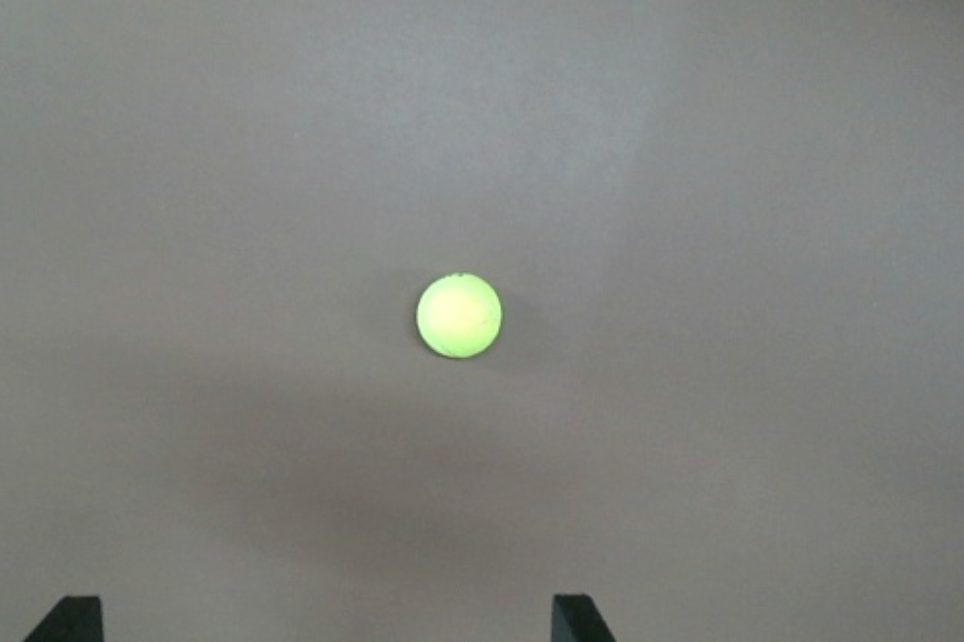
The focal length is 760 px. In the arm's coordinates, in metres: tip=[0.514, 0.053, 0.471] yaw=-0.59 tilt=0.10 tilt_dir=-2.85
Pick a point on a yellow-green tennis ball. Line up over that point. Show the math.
Yellow-green tennis ball: at (458, 313)
Where the gripper would land: (401, 305)
Offset right in the image ≈ 0.045 m
Offset up in the image ≈ 0.000 m
Image right, in the arm's axes = (cos(yaw), sin(yaw)) = (cos(-0.59), sin(-0.59)) = (0.831, -0.556)
Image up, in the arm's axes = (-sin(yaw), cos(yaw)) = (0.556, 0.831)
Move = offset right · image right + offset up · image up = 0.045 · (0.831, -0.556) + 0.000 · (0.556, 0.831) = (0.037, -0.025) m
New position = tip + move = (0.514, 0.053) + (0.037, -0.025) = (0.551, 0.028) m
Length of the move = √(0.037² + (-0.025)²) = 0.045 m
Lined up before the move (within 0.02 m)? 0.045 ≥ 0.02, so no
